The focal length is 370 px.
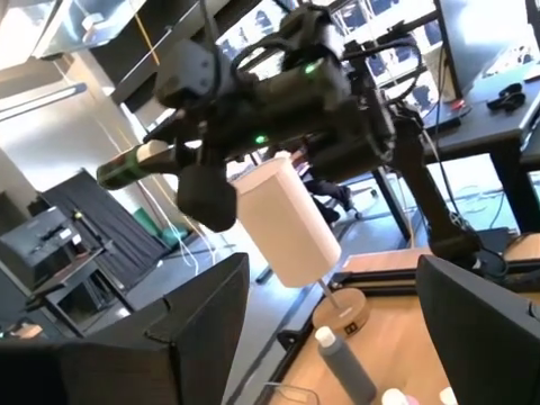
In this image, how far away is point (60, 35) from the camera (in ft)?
11.547

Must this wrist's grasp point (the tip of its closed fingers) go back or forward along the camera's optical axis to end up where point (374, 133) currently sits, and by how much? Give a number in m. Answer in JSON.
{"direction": "forward", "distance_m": 0.215}

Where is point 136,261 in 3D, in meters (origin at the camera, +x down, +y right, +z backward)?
(0.847, -1.892, -5.353)

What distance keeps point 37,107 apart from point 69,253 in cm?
144.7

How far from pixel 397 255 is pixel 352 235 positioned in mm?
2218

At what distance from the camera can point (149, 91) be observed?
16.537 feet

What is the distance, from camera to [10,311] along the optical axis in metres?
4.130

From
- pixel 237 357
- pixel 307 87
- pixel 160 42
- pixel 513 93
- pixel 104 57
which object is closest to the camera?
pixel 307 87

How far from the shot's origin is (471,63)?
0.960 metres

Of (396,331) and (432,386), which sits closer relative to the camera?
(432,386)

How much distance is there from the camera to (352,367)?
0.612m

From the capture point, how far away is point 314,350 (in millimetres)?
833

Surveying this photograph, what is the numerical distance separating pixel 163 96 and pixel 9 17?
3524 mm

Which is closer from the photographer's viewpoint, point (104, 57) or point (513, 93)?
point (513, 93)

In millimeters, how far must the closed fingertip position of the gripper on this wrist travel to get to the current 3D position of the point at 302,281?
685

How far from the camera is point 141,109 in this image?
5291 millimetres

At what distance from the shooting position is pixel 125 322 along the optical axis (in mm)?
67

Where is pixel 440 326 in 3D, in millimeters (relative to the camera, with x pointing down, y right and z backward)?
(31, 43, -88)

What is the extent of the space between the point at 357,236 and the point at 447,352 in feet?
9.999

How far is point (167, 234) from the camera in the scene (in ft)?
18.955

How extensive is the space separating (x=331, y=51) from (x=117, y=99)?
5.591 m

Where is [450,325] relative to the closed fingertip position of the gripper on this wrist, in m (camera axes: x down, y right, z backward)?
(0.009, 0.024, 0.026)

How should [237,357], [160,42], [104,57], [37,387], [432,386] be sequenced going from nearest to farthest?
[37,387] → [432,386] → [237,357] → [160,42] → [104,57]

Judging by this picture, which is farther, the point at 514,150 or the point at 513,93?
the point at 513,93

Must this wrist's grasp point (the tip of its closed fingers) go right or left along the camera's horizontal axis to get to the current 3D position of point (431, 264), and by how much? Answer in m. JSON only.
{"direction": "right", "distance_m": 0.024}

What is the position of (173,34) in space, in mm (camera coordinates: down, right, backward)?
(-1855, -1050, -4109)

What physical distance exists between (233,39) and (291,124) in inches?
159.10
